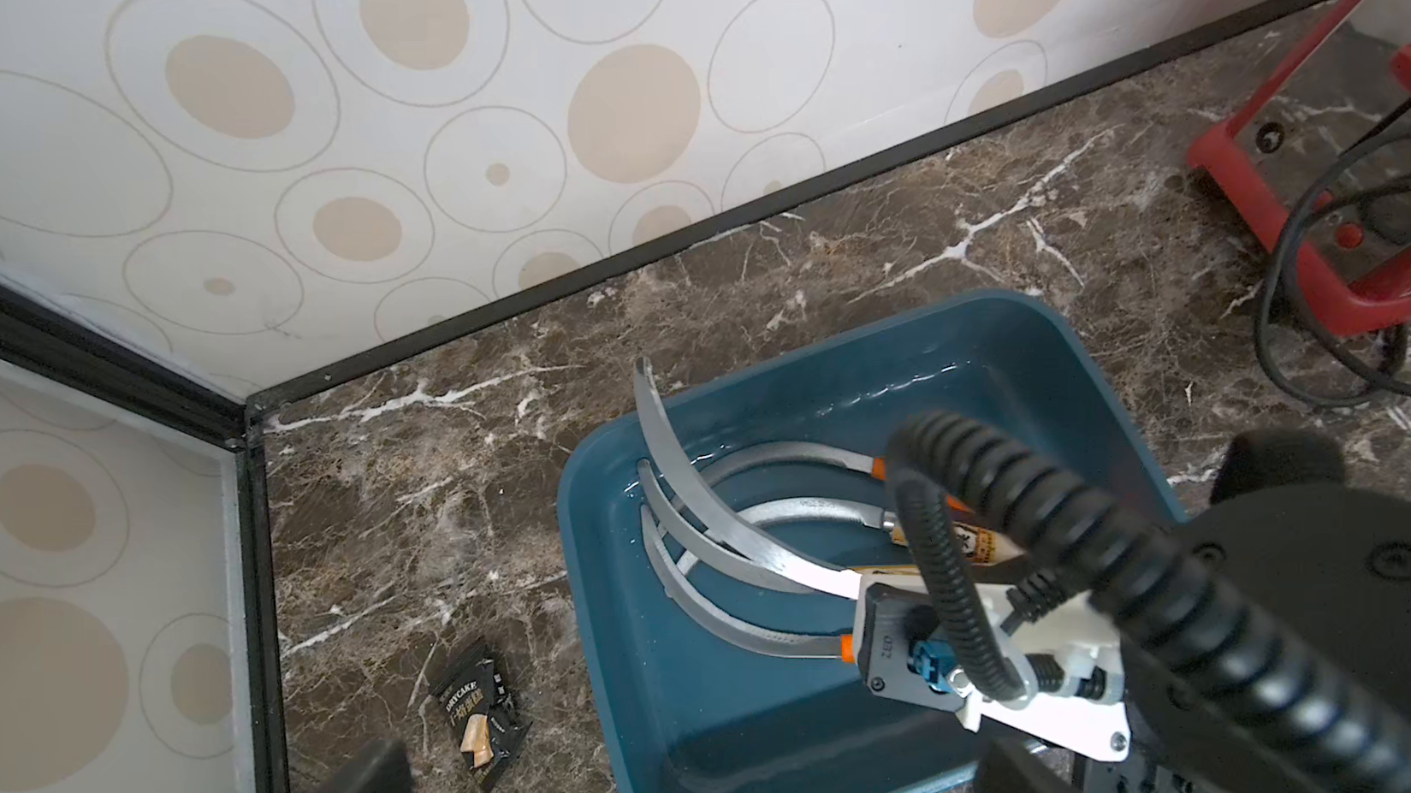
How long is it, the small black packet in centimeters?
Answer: About 7.8 cm.
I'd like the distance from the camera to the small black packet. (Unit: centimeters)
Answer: About 38.5 cm.
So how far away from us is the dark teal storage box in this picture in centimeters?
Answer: The depth is 36.9 cm.
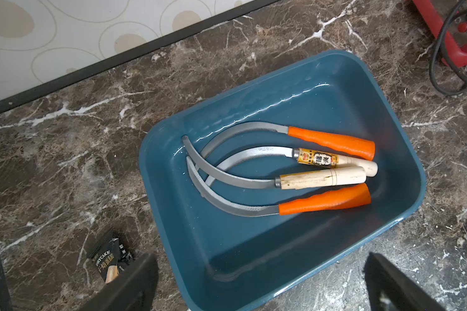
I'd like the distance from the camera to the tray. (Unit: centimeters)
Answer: About 31.7 cm.
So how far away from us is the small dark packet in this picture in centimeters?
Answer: The depth is 29.2 cm.
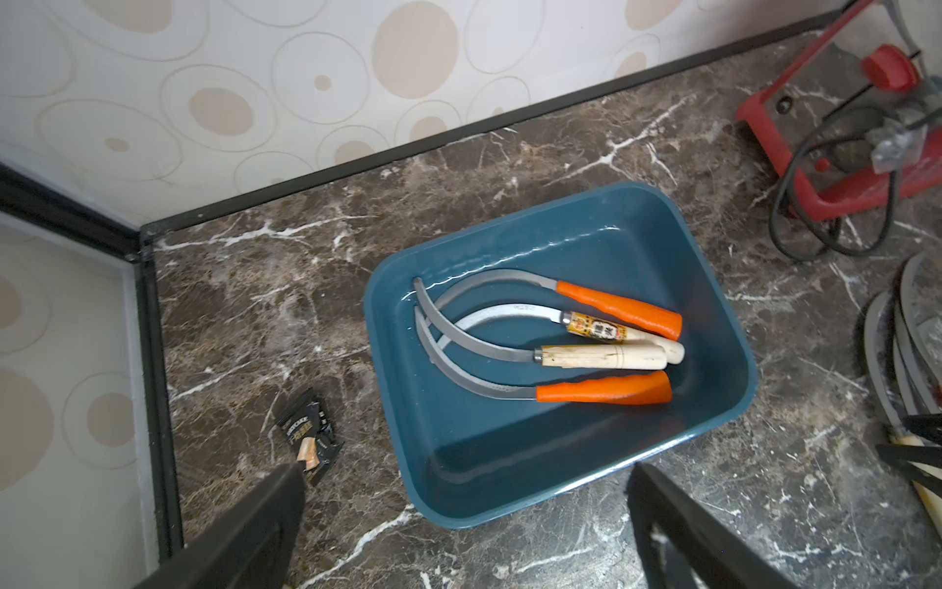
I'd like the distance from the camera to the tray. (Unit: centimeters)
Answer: About 35.1 cm.
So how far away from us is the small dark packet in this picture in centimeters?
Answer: The depth is 34.5 cm.
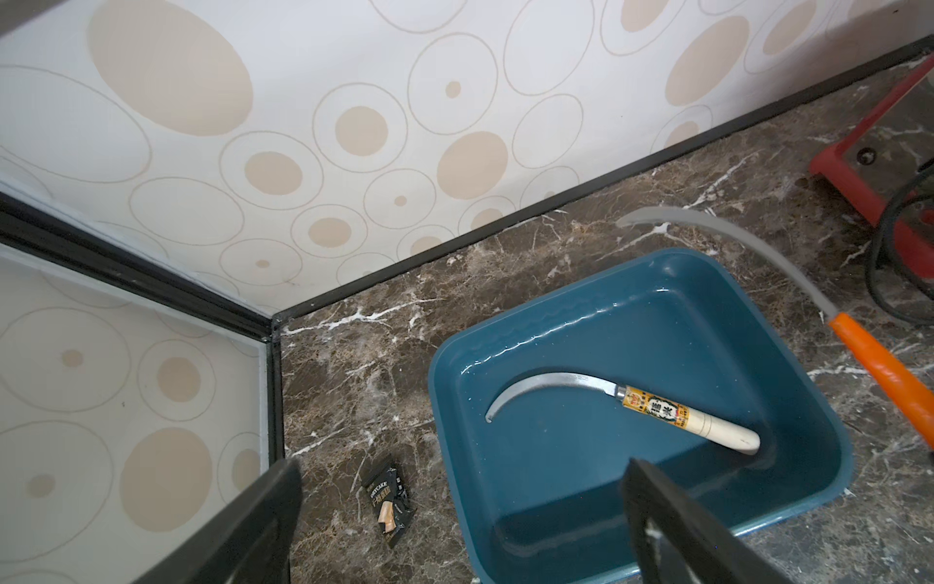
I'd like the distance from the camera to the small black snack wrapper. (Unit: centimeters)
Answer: About 37.9 cm.
